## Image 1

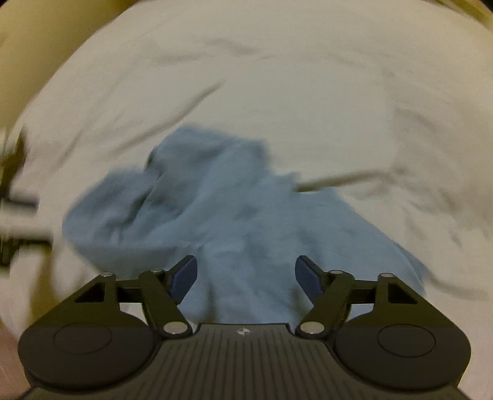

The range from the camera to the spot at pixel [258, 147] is 288 millimeters.
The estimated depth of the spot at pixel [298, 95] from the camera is 318 millimeters.
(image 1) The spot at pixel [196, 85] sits 361 millimeters from the camera.
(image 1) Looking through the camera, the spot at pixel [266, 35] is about 383 millimeters away.
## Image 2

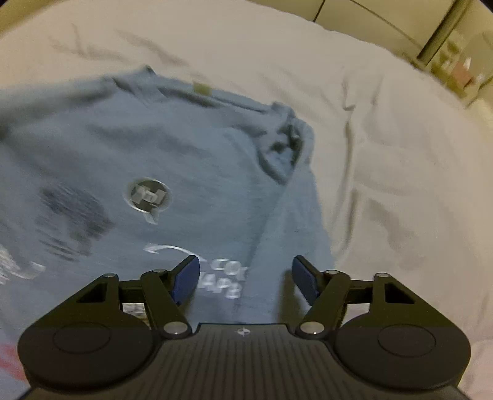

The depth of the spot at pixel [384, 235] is 252 millimeters.
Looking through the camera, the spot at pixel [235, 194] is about 202 millimeters away.
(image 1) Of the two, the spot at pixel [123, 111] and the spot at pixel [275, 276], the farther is the spot at pixel [123, 111].
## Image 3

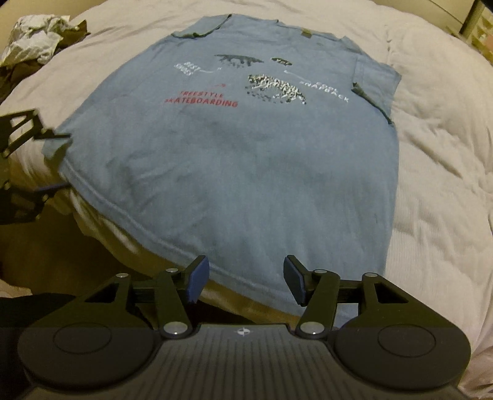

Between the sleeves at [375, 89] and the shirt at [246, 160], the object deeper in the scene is the sleeves.
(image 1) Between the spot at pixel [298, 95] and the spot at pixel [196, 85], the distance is 181 millimeters.
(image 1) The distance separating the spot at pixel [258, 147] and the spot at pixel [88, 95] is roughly 481 millimeters.
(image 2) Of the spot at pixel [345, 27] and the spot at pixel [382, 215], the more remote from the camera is the spot at pixel [345, 27].
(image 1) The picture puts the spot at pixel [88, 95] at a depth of 428 millimeters.
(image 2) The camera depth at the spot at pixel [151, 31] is 329 millimeters.
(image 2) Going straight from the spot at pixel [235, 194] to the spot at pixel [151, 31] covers 410 millimeters.
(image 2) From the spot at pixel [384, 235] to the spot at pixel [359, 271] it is 65 millimeters.
